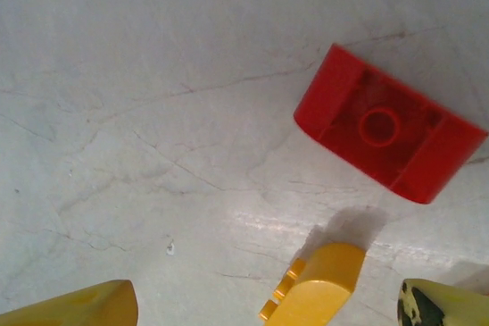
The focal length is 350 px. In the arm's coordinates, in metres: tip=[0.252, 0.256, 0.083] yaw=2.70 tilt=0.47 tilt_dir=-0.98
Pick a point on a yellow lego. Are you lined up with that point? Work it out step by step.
Yellow lego: at (315, 287)
Spot straight below the gripper: (330, 211)
Error right in the image ≈ 0.002 m
Error up in the image ≈ -0.019 m
Image right, in the arm's axes = (cos(yaw), sin(yaw)) = (cos(2.70), sin(2.70)) = (-0.904, 0.427)
Image up, in the arm's axes = (-sin(yaw), cos(yaw)) = (-0.427, -0.904)
Move = error right * image right + error up * image up = 0.002 * (-0.904, 0.427) + (-0.019) * (-0.427, -0.904) = (0.006, 0.018) m
Goal = tip + move = (0.252, 0.256) + (0.006, 0.018) = (0.258, 0.274) m
Length of the move = sqrt(0.006^2 + 0.018^2) = 0.019 m
Lined up (within 0.02 m)? 0.019 < 0.02, so yes
